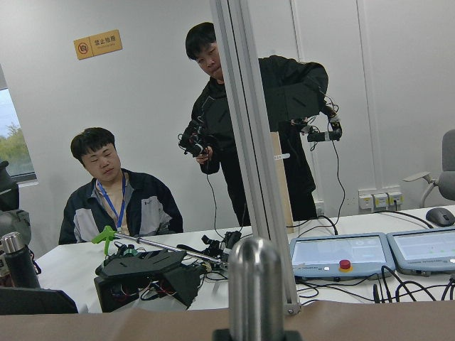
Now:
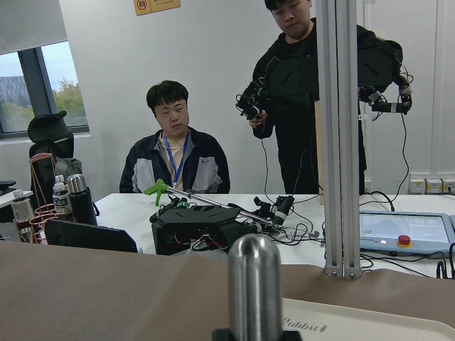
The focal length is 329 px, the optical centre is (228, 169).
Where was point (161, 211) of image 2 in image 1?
[106, 262]
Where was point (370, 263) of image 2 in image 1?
[316, 292]
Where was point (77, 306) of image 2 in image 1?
out of view
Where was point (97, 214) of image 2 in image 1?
[39, 272]
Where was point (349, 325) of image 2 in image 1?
out of view
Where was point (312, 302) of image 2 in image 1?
out of view
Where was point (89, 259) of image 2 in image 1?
[22, 328]
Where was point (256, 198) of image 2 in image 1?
[204, 237]
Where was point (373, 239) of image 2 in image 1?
[317, 267]
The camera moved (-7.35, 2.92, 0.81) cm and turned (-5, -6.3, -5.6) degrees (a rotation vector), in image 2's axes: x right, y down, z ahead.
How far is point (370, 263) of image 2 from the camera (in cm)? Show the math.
Match in image 1: (316, 292)
Lens distortion: small
Corrected for the turn = (316, 292) rotated by (5, 6.3, 5.6) degrees = (341, 273)
Parallax in x = 341 - 370 = -29 px
Pixels from centre = 341 - 228 = 113 px
Depth = (focal length * move right - pixels from centre * move ahead) / parallax = (329 * (-7.35) - 113 * 0.81) / (-29) = (-2418.15 - 91.53) / (-29) = -2509.68 / (-29) = 86.5 cm
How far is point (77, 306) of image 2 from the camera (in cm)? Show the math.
Match in image 1: out of view, so can't triangulate
Depth by eye ≈ 67.2 cm
